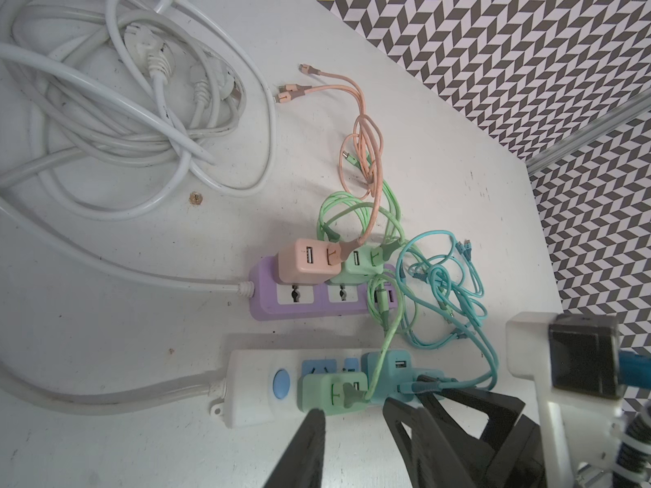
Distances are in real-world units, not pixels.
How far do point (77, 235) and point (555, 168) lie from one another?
1.017 meters

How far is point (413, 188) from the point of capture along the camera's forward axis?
44.2 centimetres

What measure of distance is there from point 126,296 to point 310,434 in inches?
7.91

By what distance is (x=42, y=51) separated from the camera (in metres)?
0.241

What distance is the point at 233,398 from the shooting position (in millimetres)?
206

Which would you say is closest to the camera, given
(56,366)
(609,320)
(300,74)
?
(609,320)

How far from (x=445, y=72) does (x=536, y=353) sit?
0.604 metres

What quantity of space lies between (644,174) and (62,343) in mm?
1012

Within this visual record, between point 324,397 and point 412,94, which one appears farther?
point 412,94

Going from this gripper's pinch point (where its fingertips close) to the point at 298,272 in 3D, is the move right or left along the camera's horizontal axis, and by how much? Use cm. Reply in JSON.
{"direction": "left", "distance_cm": 3.1}

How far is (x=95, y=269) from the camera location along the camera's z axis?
218 millimetres

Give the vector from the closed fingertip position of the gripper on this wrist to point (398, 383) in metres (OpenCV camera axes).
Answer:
(0.052, 0.056, 0.136)

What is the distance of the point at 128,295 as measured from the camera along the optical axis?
221mm

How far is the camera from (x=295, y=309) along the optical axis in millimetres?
244

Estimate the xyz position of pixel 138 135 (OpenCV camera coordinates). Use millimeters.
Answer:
(-143, -78, 245)

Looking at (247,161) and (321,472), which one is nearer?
(321,472)

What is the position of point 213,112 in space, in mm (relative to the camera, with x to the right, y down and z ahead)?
(-95, -107, 268)

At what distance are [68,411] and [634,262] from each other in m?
0.950

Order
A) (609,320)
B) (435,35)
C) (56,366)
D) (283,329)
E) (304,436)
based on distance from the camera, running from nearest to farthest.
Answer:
(304,436) → (609,320) → (56,366) → (283,329) → (435,35)

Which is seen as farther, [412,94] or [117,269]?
[412,94]

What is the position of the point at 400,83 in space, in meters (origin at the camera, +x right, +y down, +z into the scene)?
(0.151, -0.287, 0.534)

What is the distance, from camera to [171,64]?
0.266 meters

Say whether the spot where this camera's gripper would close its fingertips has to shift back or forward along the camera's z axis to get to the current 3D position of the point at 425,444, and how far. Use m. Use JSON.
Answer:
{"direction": "back", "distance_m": 0.021}

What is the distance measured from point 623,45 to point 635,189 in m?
0.298

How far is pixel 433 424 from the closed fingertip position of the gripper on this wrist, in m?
0.025

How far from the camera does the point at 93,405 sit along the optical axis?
7.50 inches

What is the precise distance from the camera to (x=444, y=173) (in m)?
0.507
